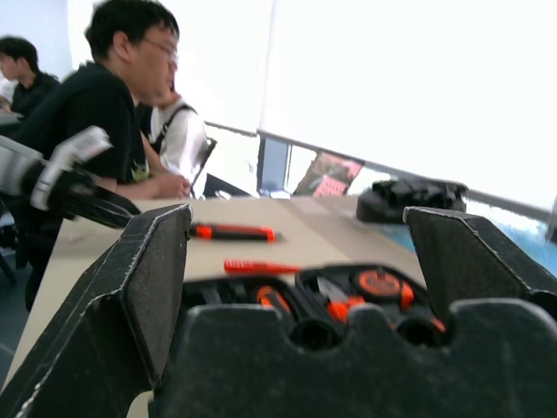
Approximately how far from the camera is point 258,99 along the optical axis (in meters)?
1.565

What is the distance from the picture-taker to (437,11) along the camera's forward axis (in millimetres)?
922

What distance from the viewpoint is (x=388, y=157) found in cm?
108.3

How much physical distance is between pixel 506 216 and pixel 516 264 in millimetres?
917

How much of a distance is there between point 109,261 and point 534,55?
3.215 feet

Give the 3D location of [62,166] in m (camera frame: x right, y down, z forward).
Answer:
(-0.255, -0.051, 0.411)

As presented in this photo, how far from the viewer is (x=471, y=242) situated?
7.2 cm

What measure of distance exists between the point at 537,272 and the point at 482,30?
99.9 cm

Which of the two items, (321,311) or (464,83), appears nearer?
(321,311)

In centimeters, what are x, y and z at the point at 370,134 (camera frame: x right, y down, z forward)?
(29.9, -24.2, 113.7)

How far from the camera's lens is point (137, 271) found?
62 millimetres

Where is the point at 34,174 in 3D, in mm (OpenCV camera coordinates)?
(-285, -40, 404)

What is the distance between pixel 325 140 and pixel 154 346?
128.0 centimetres

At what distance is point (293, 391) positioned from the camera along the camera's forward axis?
4.2 centimetres

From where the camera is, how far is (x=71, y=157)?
426 millimetres

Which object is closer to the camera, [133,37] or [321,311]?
[321,311]

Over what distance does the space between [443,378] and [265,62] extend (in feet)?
5.254

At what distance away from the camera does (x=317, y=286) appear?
0.383 m

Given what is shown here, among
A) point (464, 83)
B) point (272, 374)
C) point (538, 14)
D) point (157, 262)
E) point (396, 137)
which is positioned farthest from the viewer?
point (396, 137)

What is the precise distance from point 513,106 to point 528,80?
0.196ft

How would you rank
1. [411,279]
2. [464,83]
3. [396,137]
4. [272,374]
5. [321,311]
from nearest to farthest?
1. [272,374]
2. [321,311]
3. [411,279]
4. [464,83]
5. [396,137]

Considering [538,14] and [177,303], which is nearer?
[177,303]

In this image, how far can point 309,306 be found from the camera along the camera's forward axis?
1.111ft
